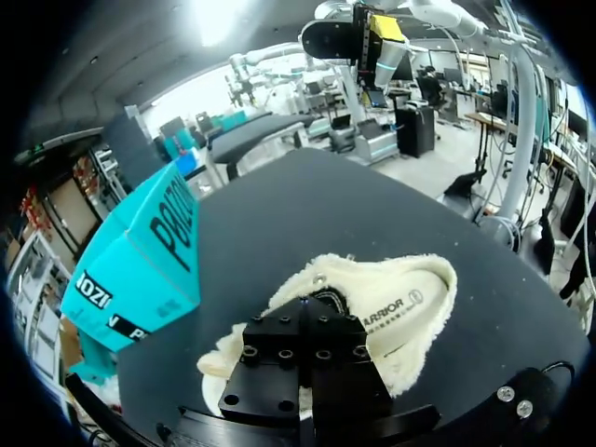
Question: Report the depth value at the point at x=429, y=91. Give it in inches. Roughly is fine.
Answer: about 99 inches

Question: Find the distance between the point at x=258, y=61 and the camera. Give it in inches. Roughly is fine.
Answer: about 39 inches

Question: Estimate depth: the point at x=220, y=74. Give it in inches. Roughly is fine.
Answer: about 121 inches

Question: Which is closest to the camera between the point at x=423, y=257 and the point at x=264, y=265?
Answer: the point at x=423, y=257

